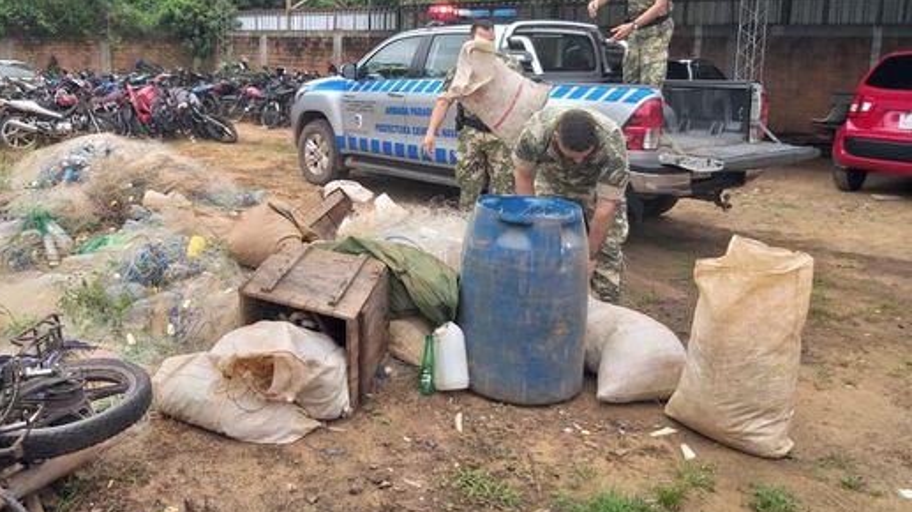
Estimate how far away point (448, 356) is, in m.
3.662
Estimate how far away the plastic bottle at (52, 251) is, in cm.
544.1
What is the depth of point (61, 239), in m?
5.670
